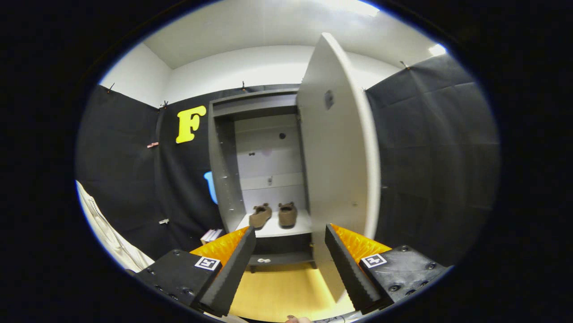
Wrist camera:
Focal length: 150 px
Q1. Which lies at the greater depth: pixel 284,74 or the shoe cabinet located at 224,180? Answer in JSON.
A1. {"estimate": "pixel 284,74"}

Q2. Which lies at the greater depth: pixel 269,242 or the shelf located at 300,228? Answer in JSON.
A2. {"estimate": "pixel 269,242"}

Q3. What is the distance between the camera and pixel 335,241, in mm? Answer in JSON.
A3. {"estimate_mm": 108}

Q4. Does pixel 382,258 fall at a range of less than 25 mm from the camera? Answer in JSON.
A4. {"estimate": false}

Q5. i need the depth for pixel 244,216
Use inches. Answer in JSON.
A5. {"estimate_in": 28.2}

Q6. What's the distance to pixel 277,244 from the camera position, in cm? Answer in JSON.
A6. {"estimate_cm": 66.3}

